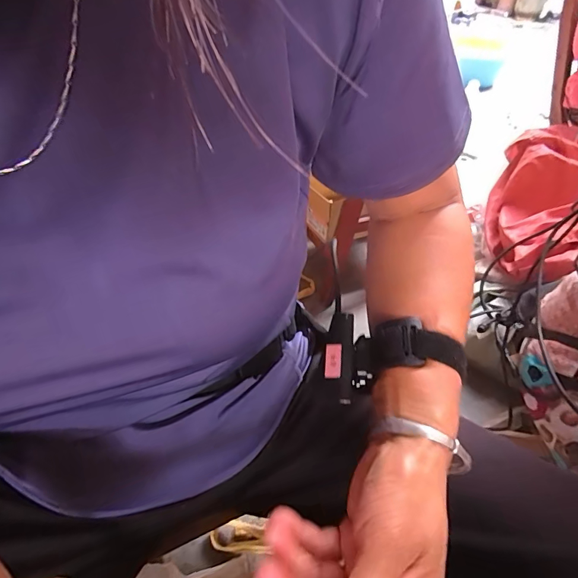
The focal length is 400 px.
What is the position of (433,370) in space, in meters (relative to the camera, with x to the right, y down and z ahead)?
(0.094, 0.053, 0.259)

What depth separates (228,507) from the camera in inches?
14.41

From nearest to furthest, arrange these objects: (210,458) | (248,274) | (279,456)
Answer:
(248,274), (210,458), (279,456)

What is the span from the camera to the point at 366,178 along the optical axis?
26.5 centimetres

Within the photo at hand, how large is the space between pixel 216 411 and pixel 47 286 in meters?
0.162

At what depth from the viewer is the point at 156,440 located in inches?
11.52

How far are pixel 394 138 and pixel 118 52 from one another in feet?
0.502

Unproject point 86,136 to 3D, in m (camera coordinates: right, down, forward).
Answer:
(-0.081, -0.061, 0.159)

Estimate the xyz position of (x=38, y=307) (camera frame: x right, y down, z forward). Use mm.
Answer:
(-120, 9, 191)

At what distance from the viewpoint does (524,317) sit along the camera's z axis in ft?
1.997

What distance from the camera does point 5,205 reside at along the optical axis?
0.543ft

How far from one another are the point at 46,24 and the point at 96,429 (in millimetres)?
240

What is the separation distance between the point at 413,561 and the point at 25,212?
240 millimetres

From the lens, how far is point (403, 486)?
0.686 feet

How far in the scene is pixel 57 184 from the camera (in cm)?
16.6

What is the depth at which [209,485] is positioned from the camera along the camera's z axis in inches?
12.74

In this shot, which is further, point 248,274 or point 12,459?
point 12,459

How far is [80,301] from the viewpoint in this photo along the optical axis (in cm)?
19.4

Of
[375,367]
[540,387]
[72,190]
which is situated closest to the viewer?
[72,190]

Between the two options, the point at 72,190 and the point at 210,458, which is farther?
the point at 210,458

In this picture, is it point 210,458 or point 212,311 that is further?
point 210,458

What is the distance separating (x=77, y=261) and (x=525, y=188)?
3.841 feet

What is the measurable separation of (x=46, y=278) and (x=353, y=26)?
0.181 metres
